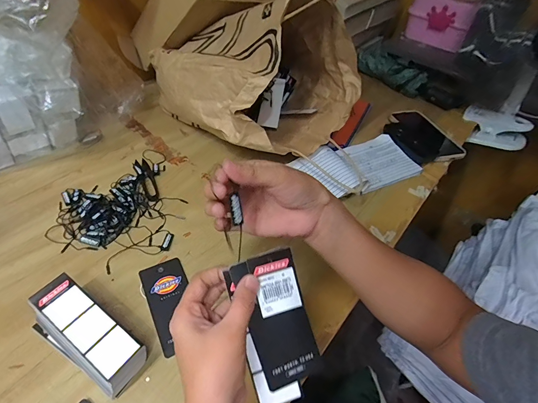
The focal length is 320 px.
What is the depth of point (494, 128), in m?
0.699
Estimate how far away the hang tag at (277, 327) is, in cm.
26.0
